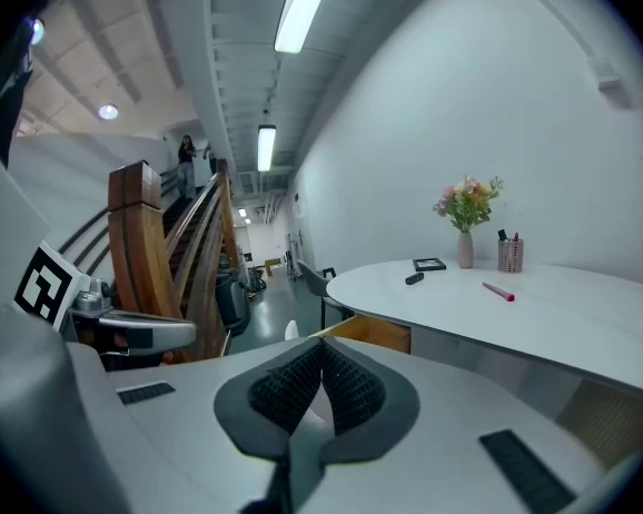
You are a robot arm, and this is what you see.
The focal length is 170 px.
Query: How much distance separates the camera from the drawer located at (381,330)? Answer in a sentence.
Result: The distance from the camera to the drawer located at (381,330) comes out to 0.58 m.
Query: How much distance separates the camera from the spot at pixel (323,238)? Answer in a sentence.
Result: The distance from the camera to the spot at pixel (323,238) comes out to 2.38 m.
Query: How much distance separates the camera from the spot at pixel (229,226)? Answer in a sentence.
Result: The distance from the camera to the spot at pixel (229,226) comes out to 2.42 m.
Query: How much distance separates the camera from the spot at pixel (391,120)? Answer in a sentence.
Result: The distance from the camera to the spot at pixel (391,120) comes out to 0.85 m.
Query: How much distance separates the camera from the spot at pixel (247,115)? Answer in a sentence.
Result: The distance from the camera to the spot at pixel (247,115) comes out to 1.73 m.
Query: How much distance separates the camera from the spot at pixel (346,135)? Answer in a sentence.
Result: The distance from the camera to the spot at pixel (346,135) comes out to 1.34 m.
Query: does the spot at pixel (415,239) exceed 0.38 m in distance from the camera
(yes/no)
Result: Yes.
